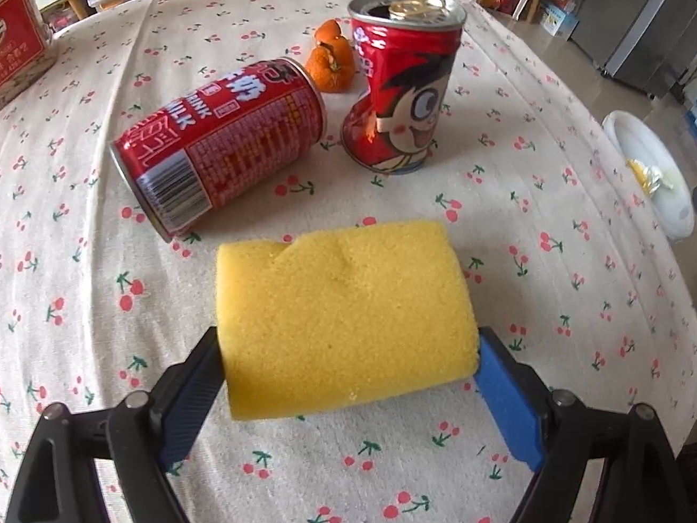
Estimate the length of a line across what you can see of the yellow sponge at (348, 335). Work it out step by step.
Actual size ≈ 5.7 cm
Edge pixels: (334, 230), (357, 403)
Size in pixels = √((357 - 334)² + (403 - 230)²) = 175 px
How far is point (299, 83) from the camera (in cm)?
12.0
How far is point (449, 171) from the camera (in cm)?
17.0
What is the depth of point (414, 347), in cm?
9.6
